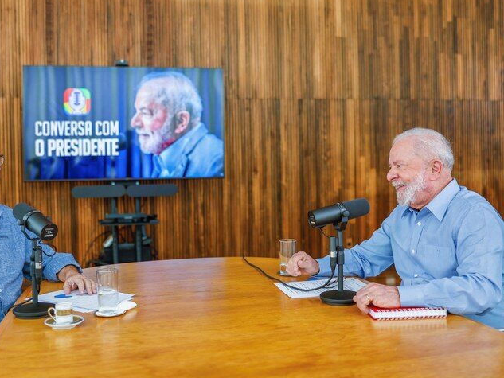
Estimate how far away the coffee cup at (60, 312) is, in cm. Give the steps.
Opposite edges: (48, 313), (73, 313)
Actual size across the view ≈ 7.1 cm
Size in the image = 73 - 48 = 25 px
Focal length ≈ 550 px
Distance = focal length · actual size / size in the image = 550 · 7.1 / 25 = 156.2 cm
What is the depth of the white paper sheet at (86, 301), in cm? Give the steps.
Opposite edges: (38, 296), (131, 299)
Actual size across the view ≈ 31.7 cm
Size in the image = √((131 - 38)² + (299 - 296)²) = 93 px
Distance = focal length · actual size / size in the image = 550 · 31.7 / 93 = 187.5 cm
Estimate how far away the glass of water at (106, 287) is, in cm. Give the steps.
Opposite edges: (106, 266), (108, 313)
Actual size across the view ≈ 14.7 cm
Size in the image = √((108 - 106)² + (313 - 266)²) = 47 px
Distance = focal length · actual size / size in the image = 550 · 14.7 / 47 = 172.0 cm
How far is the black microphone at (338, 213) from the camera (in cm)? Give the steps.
Opposite edges: (308, 220), (370, 206)
Actual size across the view ≈ 21.0 cm
Size in the image = √((370 - 308)² + (220 - 206)²) = 64 px
Distance = focal length · actual size / size in the image = 550 · 21.0 / 64 = 180.5 cm
